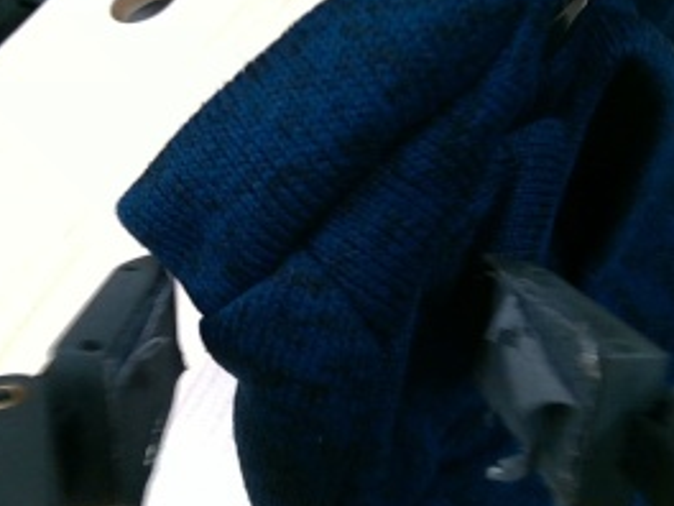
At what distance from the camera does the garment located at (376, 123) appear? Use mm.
91 mm.
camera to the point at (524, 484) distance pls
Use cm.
17.3 cm.
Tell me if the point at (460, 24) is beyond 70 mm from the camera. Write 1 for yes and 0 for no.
1
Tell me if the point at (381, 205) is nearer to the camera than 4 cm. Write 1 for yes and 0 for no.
0
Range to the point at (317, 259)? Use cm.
8.4 cm.
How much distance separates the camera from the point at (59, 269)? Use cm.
25.9 cm.
